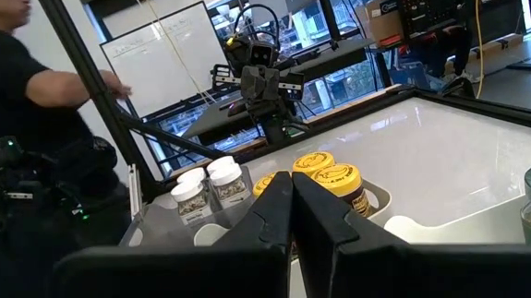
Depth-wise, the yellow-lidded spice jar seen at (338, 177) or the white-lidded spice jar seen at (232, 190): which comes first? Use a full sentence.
Between the yellow-lidded spice jar seen at (338, 177) and the white-lidded spice jar seen at (232, 190), the one that comes first in depth is the yellow-lidded spice jar.
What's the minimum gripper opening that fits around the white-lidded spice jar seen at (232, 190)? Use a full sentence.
To grasp the white-lidded spice jar seen at (232, 190), the gripper must open about 4.2 cm.
